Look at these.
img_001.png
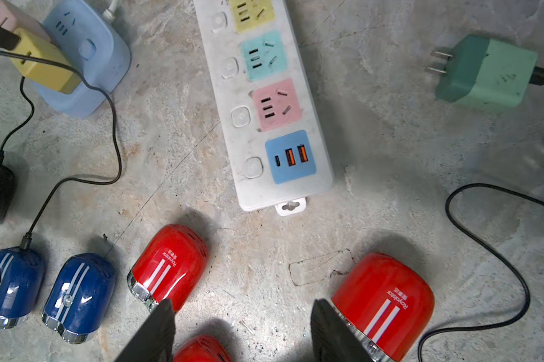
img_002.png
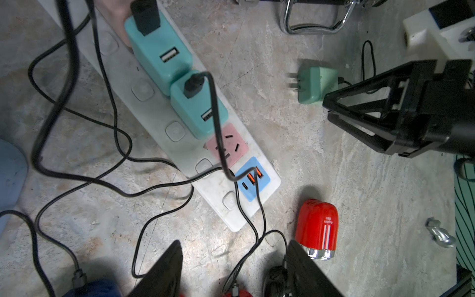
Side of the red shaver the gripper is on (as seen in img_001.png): right
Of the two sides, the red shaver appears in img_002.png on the right.
